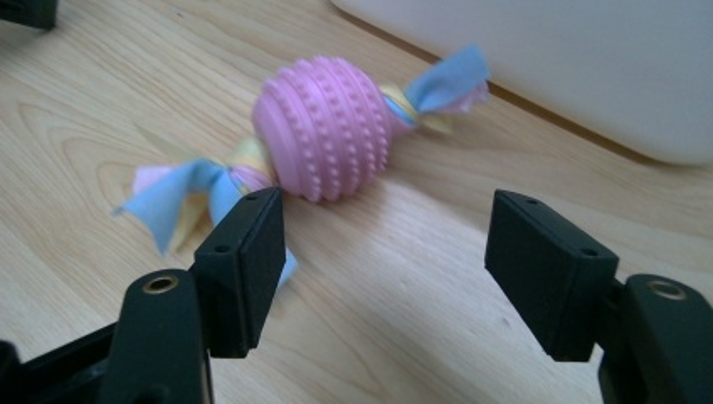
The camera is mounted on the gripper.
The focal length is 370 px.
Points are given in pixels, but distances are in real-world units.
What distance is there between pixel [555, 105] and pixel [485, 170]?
Straight line: 4.6 centimetres.
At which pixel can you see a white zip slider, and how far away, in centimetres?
I don't see any white zip slider in this image.
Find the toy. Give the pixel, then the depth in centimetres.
[325, 127], 12.8 centimetres
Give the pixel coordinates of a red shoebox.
The camera can't see the red shoebox from here.
